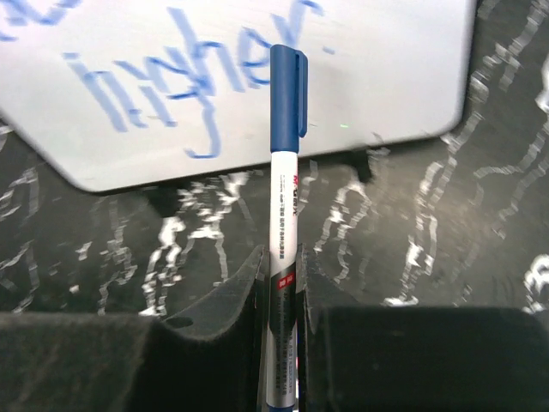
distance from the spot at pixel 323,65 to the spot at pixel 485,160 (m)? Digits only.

0.148

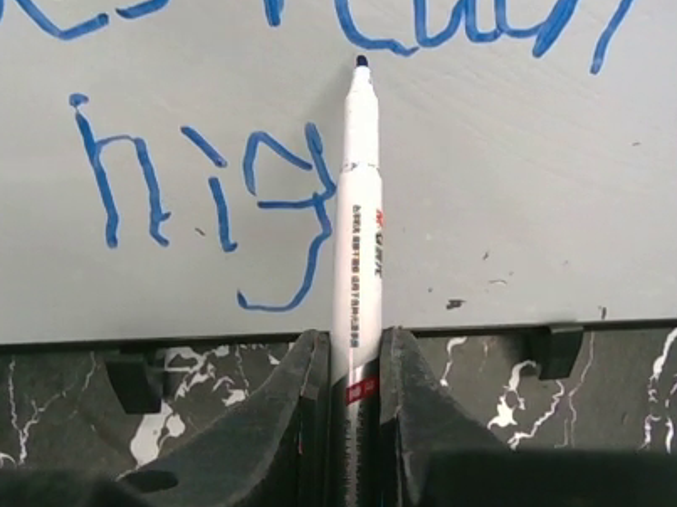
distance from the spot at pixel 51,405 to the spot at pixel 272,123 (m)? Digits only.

0.161

